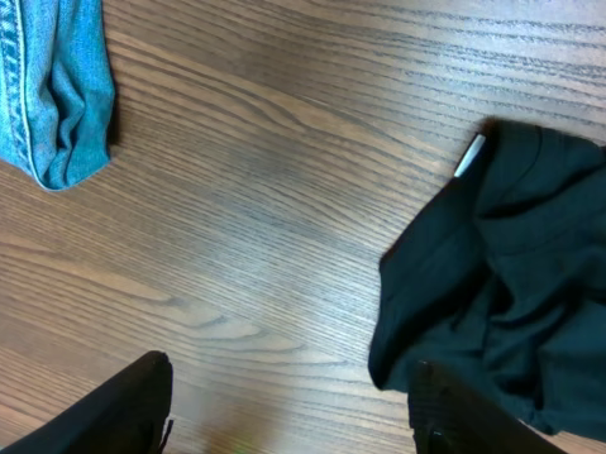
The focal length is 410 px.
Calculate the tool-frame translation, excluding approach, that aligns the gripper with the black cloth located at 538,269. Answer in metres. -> right by 0.140 m, then down by 0.052 m
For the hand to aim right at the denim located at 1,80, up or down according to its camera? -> up
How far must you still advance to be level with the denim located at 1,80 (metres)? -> ~0.153 m
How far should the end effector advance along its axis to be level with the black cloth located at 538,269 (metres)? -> ~0.129 m
